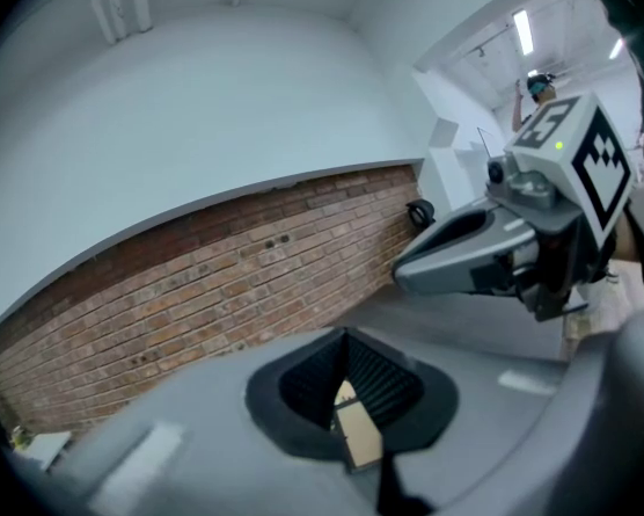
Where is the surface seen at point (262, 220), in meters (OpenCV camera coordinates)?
(-0.255, -0.155, 0.716)

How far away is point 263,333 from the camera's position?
27.83 inches

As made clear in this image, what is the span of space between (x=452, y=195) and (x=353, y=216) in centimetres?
74.6

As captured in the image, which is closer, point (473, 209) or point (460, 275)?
point (460, 275)

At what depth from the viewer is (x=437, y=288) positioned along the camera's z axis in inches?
4.00

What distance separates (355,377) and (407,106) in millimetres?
1420

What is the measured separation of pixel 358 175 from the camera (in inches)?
35.47

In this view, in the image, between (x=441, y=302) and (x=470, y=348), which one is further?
(x=441, y=302)

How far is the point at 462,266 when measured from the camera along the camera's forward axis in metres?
0.09

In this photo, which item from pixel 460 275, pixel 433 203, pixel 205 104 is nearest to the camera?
pixel 460 275

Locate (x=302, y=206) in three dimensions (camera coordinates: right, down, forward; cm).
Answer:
(-9.0, -23.4, 78.2)

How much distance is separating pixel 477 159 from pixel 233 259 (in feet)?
8.41

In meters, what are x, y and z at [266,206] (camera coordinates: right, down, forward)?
(-0.240, -0.217, 0.722)

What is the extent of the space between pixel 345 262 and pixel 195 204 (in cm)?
68.6

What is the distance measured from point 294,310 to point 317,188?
0.58 meters

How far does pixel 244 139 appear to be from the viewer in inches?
21.83

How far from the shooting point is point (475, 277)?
84 mm

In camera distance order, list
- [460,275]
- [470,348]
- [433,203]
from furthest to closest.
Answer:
[433,203]
[470,348]
[460,275]

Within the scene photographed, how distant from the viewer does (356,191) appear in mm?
894

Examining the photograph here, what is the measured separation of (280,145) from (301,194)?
9.36 inches

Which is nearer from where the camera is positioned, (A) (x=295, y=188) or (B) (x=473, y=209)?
(B) (x=473, y=209)

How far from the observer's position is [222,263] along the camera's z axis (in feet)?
2.15

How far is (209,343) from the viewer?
623 millimetres
